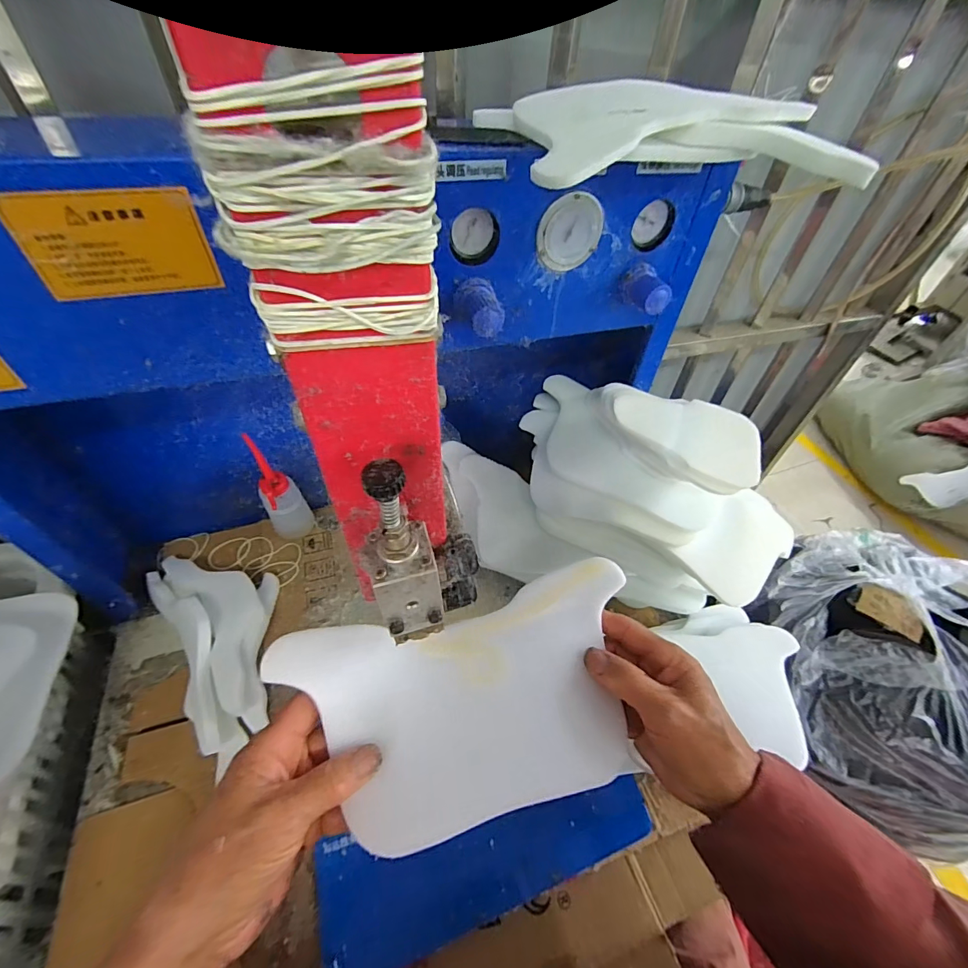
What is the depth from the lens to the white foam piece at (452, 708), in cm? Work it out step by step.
Opposite edges: (261, 674), (625, 583)
Real size parallel to the image plane: about 25.1 cm
Apparent size = sqrt((625 - 261)^2 + (674 - 583)^2) = 375 px
Focal length: about 430 px
Distance = focal length * real size / apparent size = 430 * 25.1 / 375 = 28.8 cm
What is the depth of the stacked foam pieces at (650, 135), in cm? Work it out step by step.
Opposite edges: (474, 112), (877, 171)
Real size parallel to the image plane: about 29.6 cm
Apparent size = sqrt((877 - 474)^2 + (171 - 112)^2) = 407 px
Distance = focal length * real size / apparent size = 430 * 29.6 / 407 = 31.3 cm
